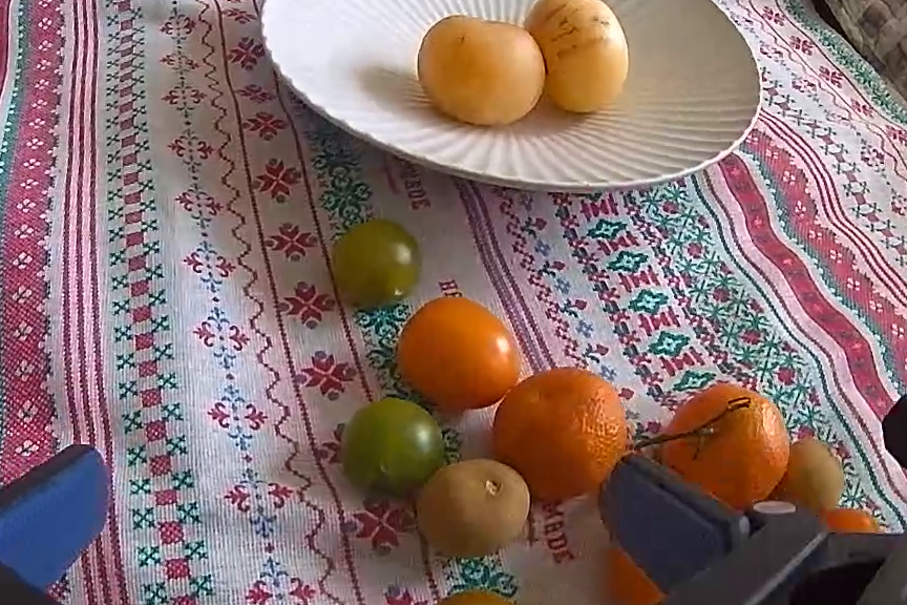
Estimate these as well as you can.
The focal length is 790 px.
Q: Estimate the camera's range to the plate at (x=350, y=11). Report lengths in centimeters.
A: 33.6
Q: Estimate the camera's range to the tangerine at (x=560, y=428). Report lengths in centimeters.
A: 20.0
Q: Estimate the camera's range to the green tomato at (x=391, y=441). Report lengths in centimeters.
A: 20.6
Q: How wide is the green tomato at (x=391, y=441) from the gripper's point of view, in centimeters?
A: 2.7
